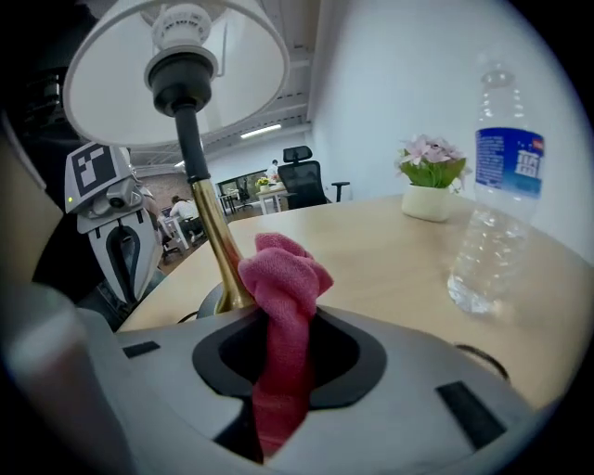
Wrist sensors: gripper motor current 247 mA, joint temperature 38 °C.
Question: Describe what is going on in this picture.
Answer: In an office, a gripper grasps a pink cloth near a lamp, a plastic water bottle and a pot of flowers, with another gripper-like device at the left.

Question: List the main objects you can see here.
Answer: Lamp, cloth, water bottle, potted flowers, table, office chair, grippers

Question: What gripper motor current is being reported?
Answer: 247 mA

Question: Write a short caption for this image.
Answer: A robot gripper holds a pink cloth over a wooden table beside a lamp.

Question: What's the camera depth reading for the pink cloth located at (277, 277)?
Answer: roughly 3.4 inches

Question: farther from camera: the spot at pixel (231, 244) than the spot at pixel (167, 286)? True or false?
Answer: false

